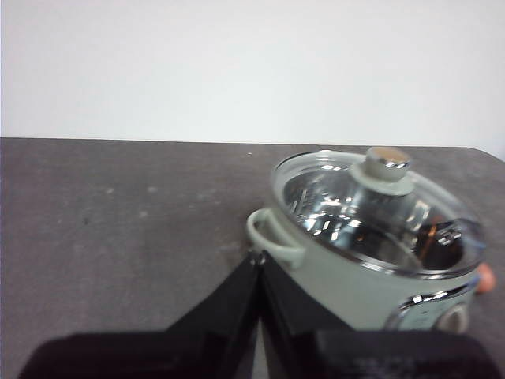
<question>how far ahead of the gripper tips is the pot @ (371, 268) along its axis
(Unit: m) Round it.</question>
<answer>Roughly 0.15 m.</answer>
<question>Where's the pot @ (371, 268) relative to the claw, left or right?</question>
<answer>Right, as far as I can tell.</answer>
